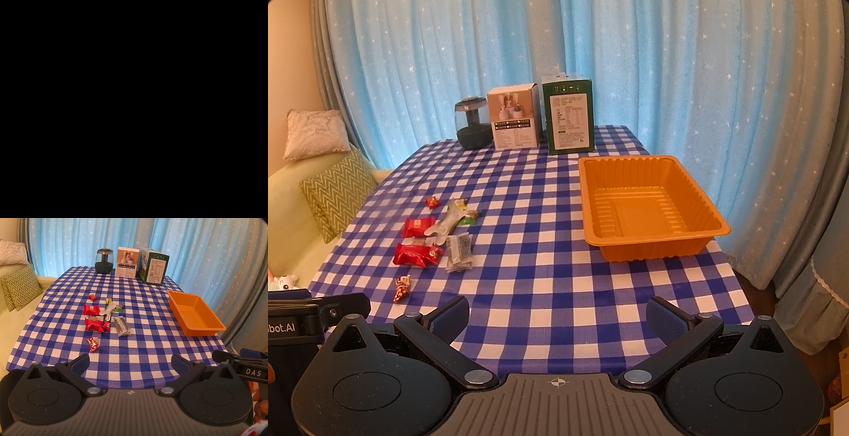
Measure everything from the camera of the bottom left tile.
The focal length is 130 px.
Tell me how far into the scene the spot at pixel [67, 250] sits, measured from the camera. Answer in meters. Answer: approx. 0.948 m
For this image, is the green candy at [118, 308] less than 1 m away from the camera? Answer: yes
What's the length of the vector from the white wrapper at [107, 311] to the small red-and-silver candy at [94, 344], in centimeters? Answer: approx. 15.7 cm
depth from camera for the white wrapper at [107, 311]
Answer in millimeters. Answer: approx. 453 mm
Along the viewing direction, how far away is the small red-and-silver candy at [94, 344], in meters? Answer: approx. 0.339 m
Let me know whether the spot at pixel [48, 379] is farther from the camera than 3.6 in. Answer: no
